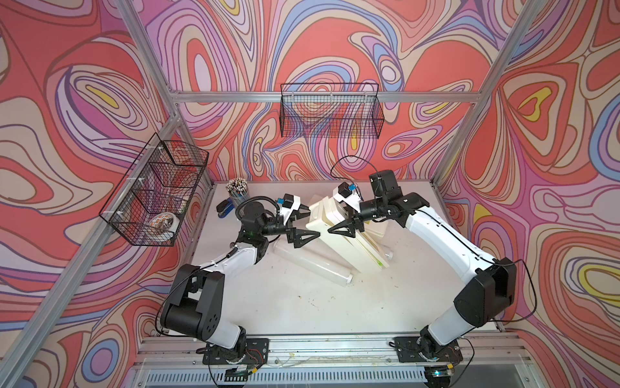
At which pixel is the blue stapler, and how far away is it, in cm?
(224, 206), 107.3 cm
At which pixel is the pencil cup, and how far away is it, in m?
(237, 188), 0.950 m
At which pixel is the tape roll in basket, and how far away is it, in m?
(167, 221), 0.743 m
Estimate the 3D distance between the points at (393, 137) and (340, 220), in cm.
62.2
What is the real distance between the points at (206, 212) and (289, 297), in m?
0.56
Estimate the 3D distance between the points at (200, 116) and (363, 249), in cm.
84.1
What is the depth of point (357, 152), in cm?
114.1
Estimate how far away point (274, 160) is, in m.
1.17
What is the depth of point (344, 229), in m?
0.69
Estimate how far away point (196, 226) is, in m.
1.10
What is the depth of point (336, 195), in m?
0.64
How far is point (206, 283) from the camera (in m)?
0.45
